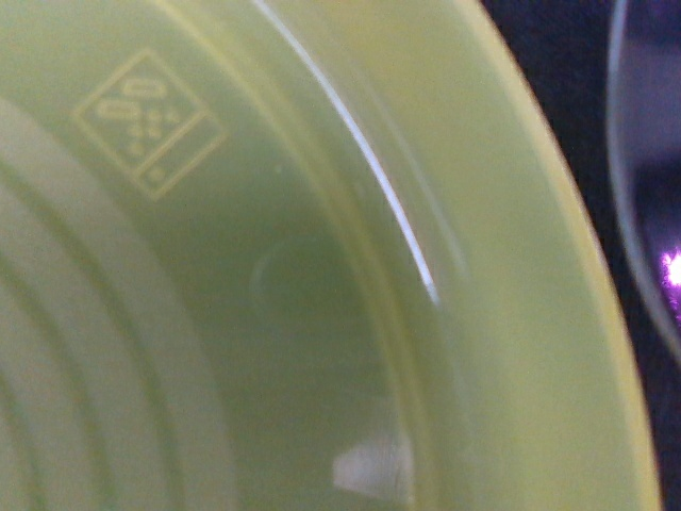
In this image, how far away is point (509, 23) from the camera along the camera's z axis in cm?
7.0

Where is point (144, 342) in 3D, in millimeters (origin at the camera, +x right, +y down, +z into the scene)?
(-21, 9, 69)

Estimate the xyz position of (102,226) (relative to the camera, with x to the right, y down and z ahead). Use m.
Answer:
(-0.025, -0.003, 0.069)

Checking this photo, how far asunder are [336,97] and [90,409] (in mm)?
41

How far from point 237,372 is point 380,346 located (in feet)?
0.05

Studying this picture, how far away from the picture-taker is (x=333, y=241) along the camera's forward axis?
6.9 cm

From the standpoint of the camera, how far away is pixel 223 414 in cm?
6.8

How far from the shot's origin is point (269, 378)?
0.07m

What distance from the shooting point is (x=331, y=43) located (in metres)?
0.06

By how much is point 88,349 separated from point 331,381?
0.084 feet

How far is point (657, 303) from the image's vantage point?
70 mm

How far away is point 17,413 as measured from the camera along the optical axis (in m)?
0.07

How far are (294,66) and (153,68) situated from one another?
1.5cm

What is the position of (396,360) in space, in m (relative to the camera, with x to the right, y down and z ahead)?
(0.006, 0.011, 0.068)

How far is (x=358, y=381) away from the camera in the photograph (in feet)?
0.23

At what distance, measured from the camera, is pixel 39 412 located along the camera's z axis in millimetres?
68
